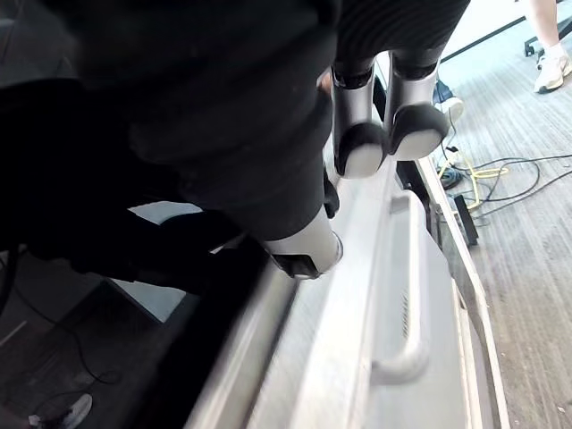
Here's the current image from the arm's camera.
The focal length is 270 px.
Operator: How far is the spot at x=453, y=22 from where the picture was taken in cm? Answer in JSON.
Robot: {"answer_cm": 6.2}
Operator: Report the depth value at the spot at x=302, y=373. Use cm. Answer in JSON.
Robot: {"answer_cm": 9.4}
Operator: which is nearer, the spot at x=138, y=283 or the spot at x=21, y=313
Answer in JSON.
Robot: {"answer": "spot at x=138, y=283"}
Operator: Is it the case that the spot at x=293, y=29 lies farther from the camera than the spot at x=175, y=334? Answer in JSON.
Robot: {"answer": false}
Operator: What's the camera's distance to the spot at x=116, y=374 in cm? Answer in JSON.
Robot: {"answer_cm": 10.7}
